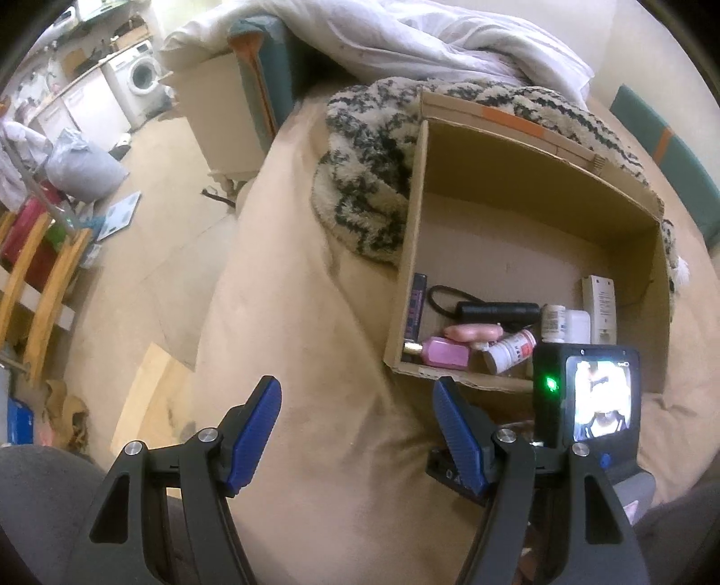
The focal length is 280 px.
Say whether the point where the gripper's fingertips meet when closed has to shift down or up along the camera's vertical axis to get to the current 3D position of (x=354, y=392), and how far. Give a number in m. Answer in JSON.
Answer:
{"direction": "down", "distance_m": 0.037}

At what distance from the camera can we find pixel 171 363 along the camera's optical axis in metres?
0.562

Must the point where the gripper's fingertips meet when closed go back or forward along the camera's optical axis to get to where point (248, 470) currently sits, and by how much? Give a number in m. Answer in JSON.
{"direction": "back", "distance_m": 0.060}

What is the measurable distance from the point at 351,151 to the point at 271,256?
13.9cm

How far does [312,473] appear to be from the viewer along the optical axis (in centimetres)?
19.6

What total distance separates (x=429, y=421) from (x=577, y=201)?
0.256 meters

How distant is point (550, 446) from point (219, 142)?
990 millimetres

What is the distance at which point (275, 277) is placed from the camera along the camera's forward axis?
0.272m

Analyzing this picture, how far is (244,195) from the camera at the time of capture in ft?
2.608

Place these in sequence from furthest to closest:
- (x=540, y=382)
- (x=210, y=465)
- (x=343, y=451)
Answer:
(x=343, y=451), (x=540, y=382), (x=210, y=465)

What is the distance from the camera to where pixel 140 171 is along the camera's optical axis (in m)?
1.141

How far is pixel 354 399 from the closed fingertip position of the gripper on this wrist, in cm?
10.0

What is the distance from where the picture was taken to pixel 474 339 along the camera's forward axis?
0.220m

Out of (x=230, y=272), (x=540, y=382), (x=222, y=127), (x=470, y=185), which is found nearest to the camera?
(x=540, y=382)

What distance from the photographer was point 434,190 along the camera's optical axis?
0.261 meters

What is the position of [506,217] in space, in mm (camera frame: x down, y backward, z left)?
(-97, -260, -162)

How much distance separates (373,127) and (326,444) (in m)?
0.324

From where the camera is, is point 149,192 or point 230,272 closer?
point 230,272

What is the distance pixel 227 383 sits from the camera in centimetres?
22.7

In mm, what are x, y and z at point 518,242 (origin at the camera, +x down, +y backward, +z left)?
(-68, -255, -172)

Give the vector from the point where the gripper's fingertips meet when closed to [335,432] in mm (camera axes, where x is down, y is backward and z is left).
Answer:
(69, -80, 17)

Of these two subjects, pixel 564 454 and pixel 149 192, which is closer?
pixel 564 454

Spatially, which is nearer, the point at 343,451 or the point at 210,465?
the point at 210,465

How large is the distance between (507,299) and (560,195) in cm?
12.1

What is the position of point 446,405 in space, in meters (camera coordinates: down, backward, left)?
(0.038, -0.098, -0.034)

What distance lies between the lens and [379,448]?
0.672 ft

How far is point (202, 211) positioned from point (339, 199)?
37.06 inches
